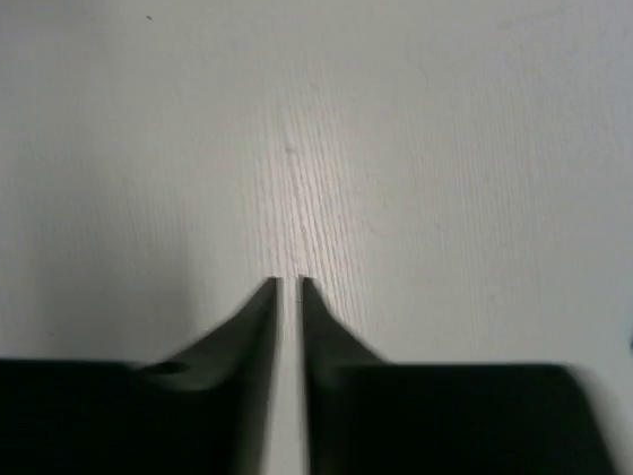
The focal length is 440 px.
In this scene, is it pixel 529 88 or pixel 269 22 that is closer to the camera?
pixel 269 22

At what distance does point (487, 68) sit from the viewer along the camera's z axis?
1.108ft

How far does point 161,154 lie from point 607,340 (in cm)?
37.3

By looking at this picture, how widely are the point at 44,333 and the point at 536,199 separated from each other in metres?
0.360

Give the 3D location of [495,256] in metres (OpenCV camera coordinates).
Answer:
(0.136, 0.014, 0.339)

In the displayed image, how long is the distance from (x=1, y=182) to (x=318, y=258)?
0.671 feet

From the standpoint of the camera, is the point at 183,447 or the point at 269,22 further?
the point at 269,22

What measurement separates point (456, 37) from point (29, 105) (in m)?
0.297

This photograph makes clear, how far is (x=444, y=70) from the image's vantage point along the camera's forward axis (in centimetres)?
33.0

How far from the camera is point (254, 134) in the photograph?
29.9cm

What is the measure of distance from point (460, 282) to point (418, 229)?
0.052m

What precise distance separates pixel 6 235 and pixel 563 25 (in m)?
0.431

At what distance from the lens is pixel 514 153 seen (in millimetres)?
343

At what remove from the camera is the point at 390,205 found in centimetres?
32.0

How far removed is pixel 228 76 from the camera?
0.967 feet

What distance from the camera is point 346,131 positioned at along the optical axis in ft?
1.026

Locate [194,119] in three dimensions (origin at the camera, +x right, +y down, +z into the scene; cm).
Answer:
(-8.0, -7.8, 29.0)

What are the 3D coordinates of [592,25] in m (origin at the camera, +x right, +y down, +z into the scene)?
(0.224, -0.172, 0.359)

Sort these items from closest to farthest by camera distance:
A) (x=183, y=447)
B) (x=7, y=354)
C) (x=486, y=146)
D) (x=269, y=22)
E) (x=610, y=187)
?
(x=183, y=447) → (x=7, y=354) → (x=269, y=22) → (x=486, y=146) → (x=610, y=187)

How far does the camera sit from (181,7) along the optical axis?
28.8 cm

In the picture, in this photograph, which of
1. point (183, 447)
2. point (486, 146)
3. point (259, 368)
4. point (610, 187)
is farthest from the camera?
point (610, 187)

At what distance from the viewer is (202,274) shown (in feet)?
0.954
